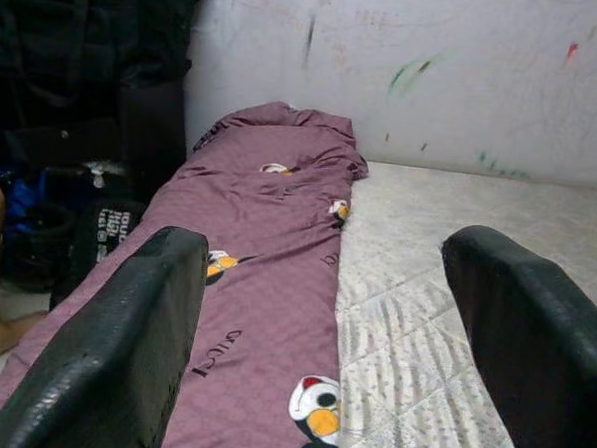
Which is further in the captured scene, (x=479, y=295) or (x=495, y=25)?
(x=495, y=25)

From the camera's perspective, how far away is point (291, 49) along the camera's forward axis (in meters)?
1.180

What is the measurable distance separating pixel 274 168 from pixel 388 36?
50.5cm

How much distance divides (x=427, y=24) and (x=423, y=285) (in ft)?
2.511

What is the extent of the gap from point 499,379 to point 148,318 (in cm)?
6.6

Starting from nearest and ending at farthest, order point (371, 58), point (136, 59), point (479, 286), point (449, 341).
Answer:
point (479, 286) < point (449, 341) < point (136, 59) < point (371, 58)

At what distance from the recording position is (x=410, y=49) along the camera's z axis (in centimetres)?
113.9

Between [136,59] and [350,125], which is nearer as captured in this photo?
[136,59]

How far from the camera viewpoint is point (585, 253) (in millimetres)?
888

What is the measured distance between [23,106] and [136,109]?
282 millimetres

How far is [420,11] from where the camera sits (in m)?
1.093

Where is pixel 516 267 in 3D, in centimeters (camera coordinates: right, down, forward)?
(4.0, 0.8, 7.5)

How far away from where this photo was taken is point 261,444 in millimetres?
444

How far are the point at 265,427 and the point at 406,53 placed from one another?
41.27 inches

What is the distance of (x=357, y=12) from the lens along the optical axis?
3.654 ft

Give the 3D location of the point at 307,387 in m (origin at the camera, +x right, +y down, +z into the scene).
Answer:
(0.012, 0.207, 0.517)

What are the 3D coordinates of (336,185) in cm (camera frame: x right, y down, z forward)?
(9.3, -9.5, 99.4)

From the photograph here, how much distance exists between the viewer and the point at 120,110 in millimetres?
962

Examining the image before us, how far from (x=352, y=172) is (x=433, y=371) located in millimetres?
626

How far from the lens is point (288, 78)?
121.7cm

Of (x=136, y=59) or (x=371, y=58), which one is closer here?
(x=136, y=59)

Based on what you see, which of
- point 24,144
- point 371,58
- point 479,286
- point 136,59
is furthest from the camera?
point 371,58

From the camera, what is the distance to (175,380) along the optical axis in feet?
0.262
